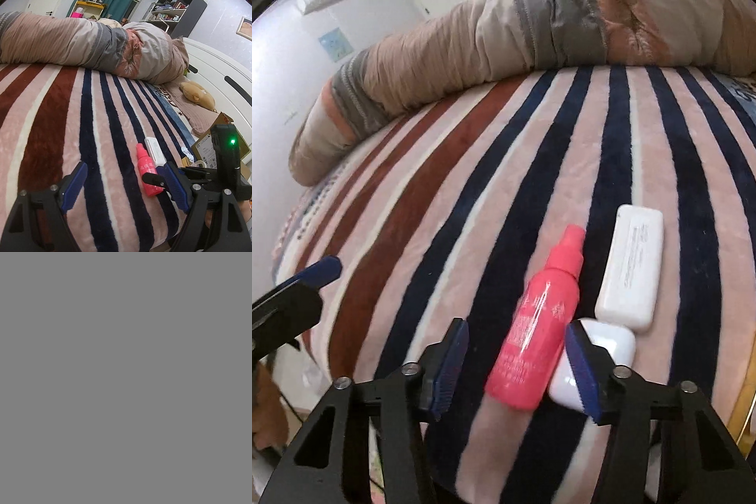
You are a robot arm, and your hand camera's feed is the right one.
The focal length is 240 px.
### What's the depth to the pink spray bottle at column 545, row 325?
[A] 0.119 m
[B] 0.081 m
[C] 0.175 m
A

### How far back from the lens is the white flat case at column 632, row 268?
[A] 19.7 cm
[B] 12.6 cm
B

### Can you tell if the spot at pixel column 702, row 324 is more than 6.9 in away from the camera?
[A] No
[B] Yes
A

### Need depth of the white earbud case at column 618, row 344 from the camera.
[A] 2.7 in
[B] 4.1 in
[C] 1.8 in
B

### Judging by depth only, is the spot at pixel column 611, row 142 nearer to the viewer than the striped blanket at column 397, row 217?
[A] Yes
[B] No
A

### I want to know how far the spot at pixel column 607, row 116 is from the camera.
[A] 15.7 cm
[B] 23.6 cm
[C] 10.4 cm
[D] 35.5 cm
B

